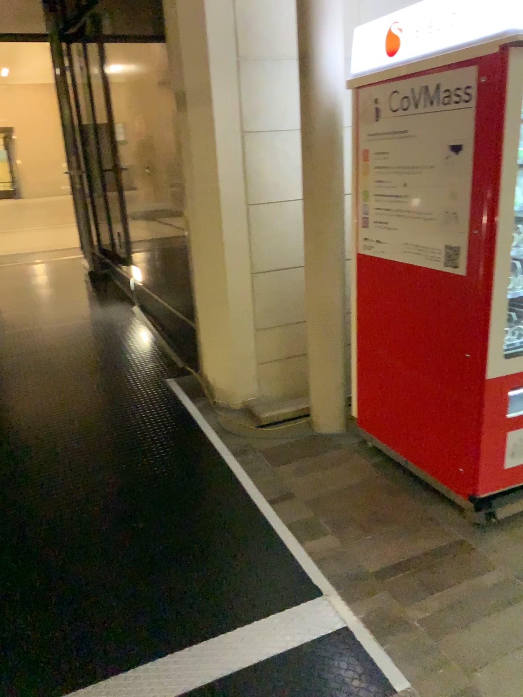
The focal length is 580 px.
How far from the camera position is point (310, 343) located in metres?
3.17

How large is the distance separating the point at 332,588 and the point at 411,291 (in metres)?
1.27

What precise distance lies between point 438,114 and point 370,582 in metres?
1.77

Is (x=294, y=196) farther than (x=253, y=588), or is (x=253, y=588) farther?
(x=294, y=196)

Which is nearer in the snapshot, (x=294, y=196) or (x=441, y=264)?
(x=441, y=264)

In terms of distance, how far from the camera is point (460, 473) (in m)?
2.45

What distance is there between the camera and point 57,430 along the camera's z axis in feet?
10.5

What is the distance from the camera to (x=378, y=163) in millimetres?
2600

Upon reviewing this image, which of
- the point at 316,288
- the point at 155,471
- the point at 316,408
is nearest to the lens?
the point at 155,471

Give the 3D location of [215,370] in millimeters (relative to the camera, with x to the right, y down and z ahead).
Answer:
(-289, 188, 3699)

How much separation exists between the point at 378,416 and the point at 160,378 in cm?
155

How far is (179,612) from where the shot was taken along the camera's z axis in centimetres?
199

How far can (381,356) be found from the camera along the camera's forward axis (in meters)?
2.86

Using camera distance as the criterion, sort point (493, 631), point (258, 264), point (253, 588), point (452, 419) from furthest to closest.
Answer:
point (258, 264)
point (452, 419)
point (253, 588)
point (493, 631)

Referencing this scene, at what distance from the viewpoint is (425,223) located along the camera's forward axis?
238 cm

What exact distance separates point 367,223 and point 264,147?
928mm

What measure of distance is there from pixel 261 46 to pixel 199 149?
648 millimetres

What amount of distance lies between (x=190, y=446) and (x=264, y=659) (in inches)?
53.6

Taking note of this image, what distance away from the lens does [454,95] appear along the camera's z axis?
82.9 inches

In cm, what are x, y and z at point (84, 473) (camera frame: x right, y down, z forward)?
(-85, 64, 280)

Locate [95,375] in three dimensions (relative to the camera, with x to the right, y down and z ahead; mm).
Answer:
(-1105, 234, 3871)

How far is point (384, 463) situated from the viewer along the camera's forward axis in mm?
2949

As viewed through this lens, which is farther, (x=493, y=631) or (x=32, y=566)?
(x=32, y=566)
